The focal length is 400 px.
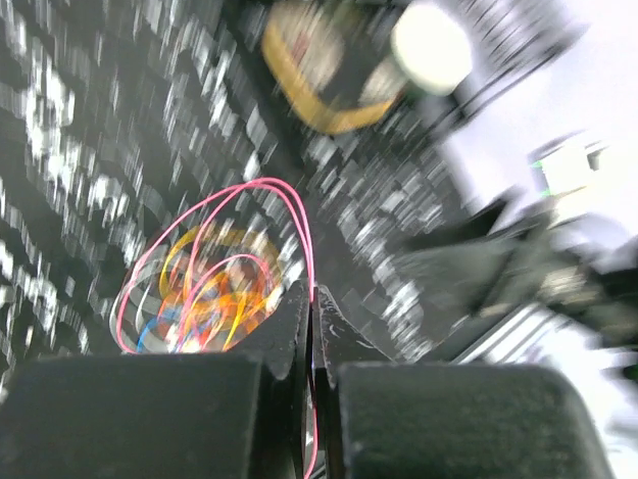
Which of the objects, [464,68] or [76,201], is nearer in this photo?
[76,201]

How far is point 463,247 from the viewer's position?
0.307 m

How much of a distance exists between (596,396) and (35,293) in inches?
35.85

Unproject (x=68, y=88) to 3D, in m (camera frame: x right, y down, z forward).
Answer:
(-0.308, -0.186, 0.486)

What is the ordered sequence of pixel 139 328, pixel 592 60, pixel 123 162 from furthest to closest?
1. pixel 592 60
2. pixel 123 162
3. pixel 139 328

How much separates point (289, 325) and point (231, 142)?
505mm

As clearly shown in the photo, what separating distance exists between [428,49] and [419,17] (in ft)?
0.187

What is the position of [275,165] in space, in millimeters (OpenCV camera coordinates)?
(-64, -107, 581)

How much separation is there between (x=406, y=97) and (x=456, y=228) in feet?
1.430

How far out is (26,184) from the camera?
17.20 inches

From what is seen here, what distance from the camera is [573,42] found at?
583 mm

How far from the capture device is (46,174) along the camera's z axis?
44.9 centimetres

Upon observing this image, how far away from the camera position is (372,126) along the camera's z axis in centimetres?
68.7

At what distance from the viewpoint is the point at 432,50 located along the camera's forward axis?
652 millimetres

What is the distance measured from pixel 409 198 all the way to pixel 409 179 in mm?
37

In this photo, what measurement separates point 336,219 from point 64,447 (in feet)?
1.895

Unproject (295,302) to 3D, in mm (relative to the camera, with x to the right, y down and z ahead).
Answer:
(-7, 18, 115)

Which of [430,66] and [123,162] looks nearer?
[123,162]

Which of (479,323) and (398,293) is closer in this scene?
(398,293)

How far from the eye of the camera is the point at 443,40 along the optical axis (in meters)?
0.661

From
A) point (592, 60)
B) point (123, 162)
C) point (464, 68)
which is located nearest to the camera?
point (123, 162)

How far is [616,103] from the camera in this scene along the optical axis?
57.0cm

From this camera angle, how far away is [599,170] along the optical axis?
30.7cm
